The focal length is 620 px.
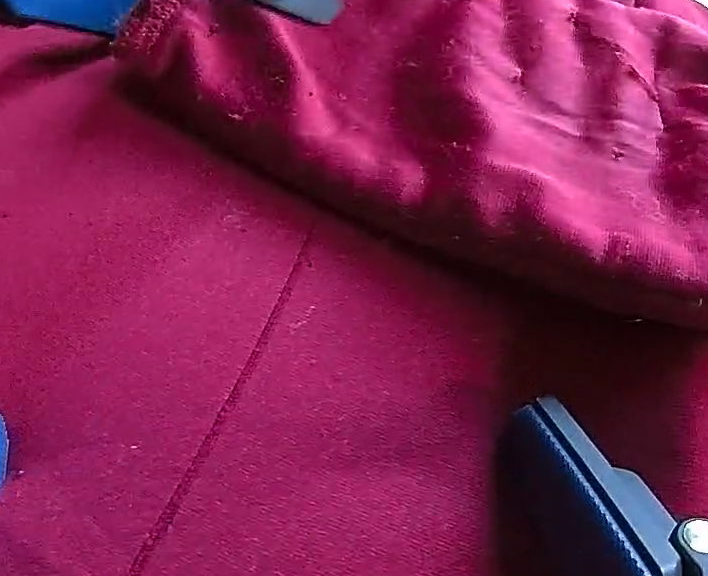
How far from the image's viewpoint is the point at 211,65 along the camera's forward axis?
14.6 cm

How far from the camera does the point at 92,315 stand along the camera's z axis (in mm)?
119

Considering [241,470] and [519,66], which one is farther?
[519,66]

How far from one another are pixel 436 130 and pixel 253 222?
0.048m

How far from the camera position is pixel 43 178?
0.138 m

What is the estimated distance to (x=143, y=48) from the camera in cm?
14.9

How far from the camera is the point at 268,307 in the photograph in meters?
0.124

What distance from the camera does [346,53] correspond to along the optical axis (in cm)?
15.9

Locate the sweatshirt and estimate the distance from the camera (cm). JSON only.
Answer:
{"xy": [258, 375], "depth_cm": 11.5}

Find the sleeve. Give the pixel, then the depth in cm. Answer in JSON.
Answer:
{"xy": [607, 145], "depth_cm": 13.9}

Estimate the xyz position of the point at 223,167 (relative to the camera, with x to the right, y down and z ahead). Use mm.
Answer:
(-32, -29, 145)

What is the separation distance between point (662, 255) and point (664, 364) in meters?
0.024

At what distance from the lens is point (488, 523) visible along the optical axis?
4.09 inches

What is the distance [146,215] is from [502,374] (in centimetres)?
8.6

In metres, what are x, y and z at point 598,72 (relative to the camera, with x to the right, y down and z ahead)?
(0.068, -0.056, 0.151)

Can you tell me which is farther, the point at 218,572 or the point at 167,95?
the point at 167,95

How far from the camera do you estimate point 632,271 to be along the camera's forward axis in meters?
0.113

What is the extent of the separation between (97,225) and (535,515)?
0.111 metres

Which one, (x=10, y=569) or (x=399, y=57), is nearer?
(x=10, y=569)
